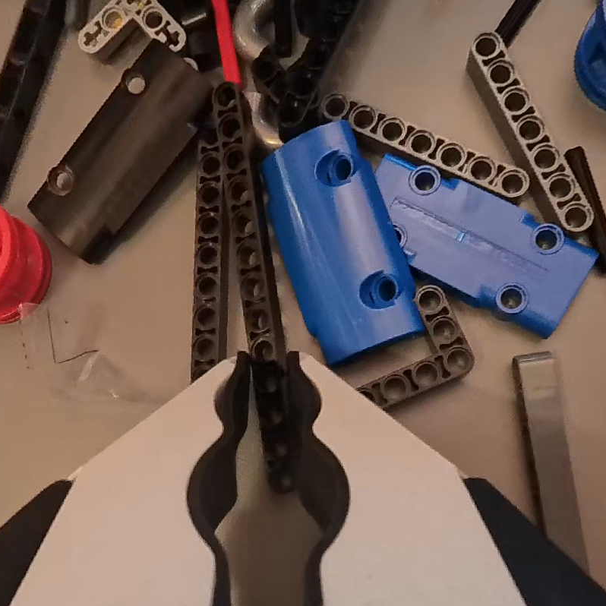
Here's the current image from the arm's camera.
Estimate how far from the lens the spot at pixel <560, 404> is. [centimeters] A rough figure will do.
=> 14 cm
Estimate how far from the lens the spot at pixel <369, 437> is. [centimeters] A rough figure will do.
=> 10 cm
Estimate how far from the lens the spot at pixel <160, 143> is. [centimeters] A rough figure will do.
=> 17 cm
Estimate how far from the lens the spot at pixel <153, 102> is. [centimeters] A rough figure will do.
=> 17 cm
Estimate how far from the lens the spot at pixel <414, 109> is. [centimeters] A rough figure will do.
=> 17 cm
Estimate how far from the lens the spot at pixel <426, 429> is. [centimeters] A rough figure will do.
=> 15 cm
